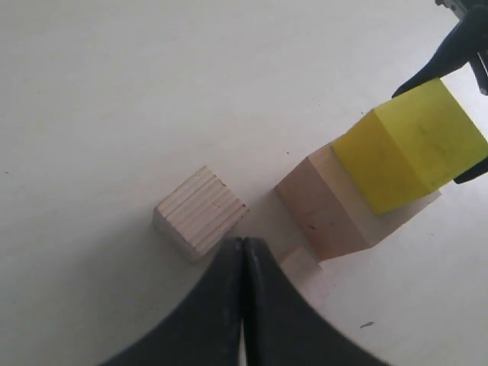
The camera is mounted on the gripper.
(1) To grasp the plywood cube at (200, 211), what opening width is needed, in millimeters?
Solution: 57 mm
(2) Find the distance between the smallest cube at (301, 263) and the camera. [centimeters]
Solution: 28.6 cm
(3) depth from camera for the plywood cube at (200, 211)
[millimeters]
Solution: 268 mm
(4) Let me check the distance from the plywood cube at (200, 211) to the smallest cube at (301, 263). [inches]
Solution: 3.4 in
